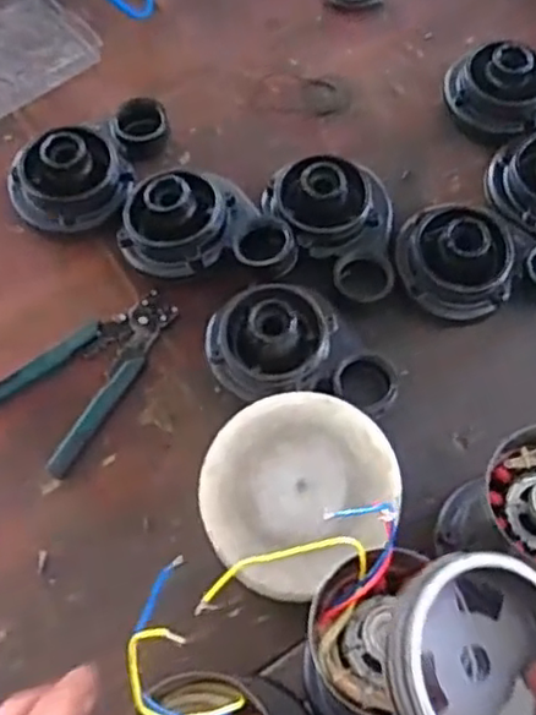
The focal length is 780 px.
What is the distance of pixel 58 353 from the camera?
706mm

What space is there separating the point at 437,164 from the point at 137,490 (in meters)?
0.439

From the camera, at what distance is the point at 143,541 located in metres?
0.642

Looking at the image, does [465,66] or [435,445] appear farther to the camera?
[465,66]

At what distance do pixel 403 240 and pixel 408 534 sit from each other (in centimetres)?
26.3

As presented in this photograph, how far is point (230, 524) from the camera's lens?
585mm

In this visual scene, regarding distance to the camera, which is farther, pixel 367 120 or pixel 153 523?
pixel 367 120

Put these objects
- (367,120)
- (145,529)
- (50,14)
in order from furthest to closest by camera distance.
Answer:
(50,14), (367,120), (145,529)

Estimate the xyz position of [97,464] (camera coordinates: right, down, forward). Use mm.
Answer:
(-143, 90, 673)

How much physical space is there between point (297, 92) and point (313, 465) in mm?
437

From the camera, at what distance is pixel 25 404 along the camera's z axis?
0.699 metres

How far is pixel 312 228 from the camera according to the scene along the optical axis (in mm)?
712

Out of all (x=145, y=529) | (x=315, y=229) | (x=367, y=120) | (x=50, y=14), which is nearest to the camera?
(x=145, y=529)

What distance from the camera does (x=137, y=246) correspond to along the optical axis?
0.709m

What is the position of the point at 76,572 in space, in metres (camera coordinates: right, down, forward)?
(-0.151, 0.169, 0.637)

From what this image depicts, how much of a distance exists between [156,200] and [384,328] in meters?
0.238

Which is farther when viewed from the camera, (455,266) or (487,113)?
(487,113)

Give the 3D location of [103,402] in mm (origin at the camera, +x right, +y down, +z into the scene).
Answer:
(-140, 38, 679)

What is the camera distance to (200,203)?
0.704 metres

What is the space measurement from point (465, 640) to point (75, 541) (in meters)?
0.383

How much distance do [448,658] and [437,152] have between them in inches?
22.69

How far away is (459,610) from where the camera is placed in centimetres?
35.8

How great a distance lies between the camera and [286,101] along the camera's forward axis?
2.710ft
